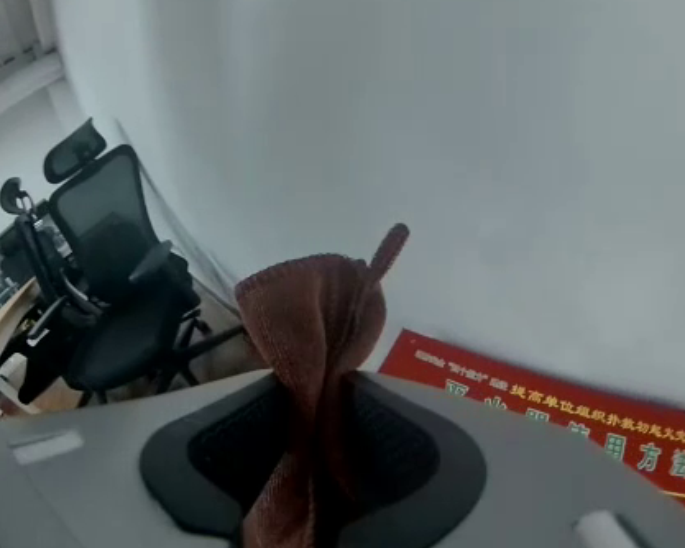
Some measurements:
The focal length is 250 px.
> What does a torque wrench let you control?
How tightly a bolt is turned
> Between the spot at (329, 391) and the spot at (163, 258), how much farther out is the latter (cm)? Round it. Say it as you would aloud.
forty-six centimetres
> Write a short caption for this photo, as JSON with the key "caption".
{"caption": "A gripper holding a brown cloth in front of a pale wall"}
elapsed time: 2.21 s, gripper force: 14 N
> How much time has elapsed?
The elapsed time is 2.21 s.
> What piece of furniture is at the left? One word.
Chair
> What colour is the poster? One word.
Red
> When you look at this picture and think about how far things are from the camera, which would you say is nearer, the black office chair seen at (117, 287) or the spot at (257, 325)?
the spot at (257, 325)
